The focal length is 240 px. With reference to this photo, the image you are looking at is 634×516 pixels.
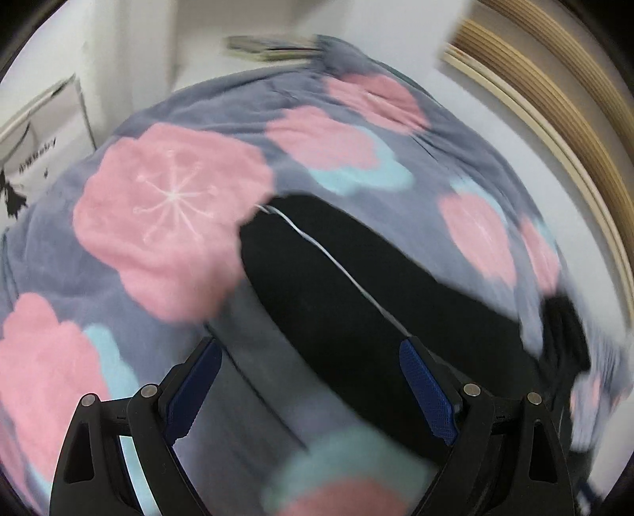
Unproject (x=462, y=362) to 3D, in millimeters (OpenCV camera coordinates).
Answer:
(175, 108, 230)

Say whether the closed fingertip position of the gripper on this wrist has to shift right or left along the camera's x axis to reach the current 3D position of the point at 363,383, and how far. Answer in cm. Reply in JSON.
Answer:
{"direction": "right", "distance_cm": 5.1}

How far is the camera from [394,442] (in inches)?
7.79

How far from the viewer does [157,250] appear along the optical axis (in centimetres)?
22.1

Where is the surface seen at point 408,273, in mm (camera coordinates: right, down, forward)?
(118, 4, 282)

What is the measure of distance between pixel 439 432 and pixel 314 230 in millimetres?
230

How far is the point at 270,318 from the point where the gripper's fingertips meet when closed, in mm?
108

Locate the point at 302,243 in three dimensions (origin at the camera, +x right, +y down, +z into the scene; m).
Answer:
(-0.010, -0.027, 0.253)

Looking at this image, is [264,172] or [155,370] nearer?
[155,370]

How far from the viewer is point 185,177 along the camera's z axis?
0.264m

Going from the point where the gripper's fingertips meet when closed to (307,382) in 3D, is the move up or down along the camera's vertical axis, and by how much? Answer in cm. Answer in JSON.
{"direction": "down", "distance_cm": 7.0}

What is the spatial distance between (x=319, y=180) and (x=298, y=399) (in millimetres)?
281

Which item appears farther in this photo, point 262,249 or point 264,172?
point 264,172

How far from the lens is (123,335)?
0.180 meters

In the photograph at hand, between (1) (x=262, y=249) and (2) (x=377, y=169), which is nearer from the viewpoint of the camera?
(1) (x=262, y=249)

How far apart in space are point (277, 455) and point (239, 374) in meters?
0.085

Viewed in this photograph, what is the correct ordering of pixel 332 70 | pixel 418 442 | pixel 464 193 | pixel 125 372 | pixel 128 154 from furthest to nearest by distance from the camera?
pixel 332 70
pixel 464 193
pixel 128 154
pixel 418 442
pixel 125 372

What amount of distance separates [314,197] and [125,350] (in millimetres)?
273

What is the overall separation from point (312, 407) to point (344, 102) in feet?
1.975

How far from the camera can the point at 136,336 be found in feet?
0.606

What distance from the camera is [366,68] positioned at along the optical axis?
51.1cm

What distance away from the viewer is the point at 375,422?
0.204 m

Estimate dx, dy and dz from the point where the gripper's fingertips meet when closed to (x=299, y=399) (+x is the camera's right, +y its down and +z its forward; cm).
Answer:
(-1.1, 8.4, 7.3)

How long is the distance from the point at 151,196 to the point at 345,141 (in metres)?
0.338

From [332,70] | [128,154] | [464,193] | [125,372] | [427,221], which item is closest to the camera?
[125,372]

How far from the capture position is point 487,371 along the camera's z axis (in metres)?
0.222

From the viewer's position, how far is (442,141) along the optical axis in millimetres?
513
